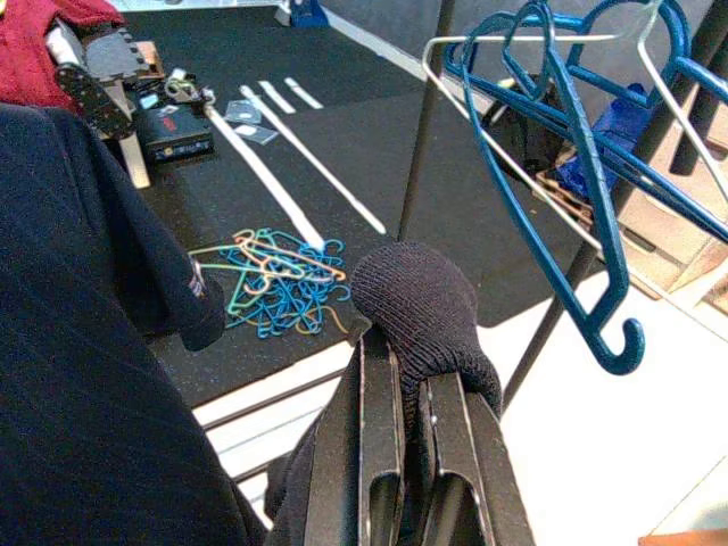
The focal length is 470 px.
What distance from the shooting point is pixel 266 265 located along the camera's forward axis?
4.093ft

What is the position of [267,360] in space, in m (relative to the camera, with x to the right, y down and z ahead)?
(-0.238, 0.203, 1.055)

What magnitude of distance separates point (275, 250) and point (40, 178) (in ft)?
3.53

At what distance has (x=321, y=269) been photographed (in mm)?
1266

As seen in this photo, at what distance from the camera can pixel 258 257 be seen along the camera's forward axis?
1271mm

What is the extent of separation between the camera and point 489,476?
6.9cm

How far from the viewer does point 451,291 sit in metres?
0.10

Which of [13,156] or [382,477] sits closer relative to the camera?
[382,477]

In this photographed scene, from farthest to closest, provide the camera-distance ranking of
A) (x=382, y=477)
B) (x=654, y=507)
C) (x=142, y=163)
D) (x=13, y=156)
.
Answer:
(x=142, y=163) > (x=654, y=507) > (x=13, y=156) > (x=382, y=477)

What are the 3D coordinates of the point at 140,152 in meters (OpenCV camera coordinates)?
(-0.747, -0.379, 1.486)

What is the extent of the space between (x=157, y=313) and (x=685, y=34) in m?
0.40

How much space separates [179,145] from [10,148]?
1452 mm

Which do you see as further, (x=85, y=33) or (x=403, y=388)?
(x=85, y=33)

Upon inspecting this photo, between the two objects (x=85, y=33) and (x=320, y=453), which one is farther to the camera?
(x=85, y=33)

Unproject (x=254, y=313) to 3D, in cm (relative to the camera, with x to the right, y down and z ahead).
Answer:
(-28.9, 10.4, 113.5)

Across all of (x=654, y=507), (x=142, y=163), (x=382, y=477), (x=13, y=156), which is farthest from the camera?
(x=142, y=163)

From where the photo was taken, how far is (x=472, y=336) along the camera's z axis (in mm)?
91

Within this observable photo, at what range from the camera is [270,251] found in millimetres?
1294

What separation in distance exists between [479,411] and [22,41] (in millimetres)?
1304

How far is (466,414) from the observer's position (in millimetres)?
75

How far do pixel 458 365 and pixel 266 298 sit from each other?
3.688 ft

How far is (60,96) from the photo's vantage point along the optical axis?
1.00 meters

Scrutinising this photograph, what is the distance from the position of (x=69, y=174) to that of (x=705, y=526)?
4.153 feet
